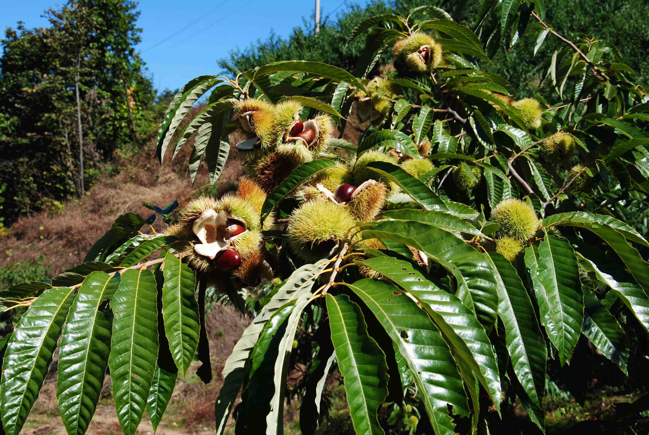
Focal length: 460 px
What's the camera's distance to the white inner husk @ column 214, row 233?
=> Somewhere near 44.5 cm.
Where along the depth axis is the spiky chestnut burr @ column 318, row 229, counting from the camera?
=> I'd estimate 40.5 cm.
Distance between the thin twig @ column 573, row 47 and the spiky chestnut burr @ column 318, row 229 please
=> Looks like 65.3 cm.
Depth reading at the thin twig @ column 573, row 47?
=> That's 79.3 cm.
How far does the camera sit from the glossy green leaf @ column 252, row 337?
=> The glossy green leaf @ column 252, row 337 sits about 37.0 cm away.
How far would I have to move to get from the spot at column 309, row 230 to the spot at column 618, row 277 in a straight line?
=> About 28.2 cm apart.
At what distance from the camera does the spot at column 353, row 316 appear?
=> I'd say 32.4 cm.
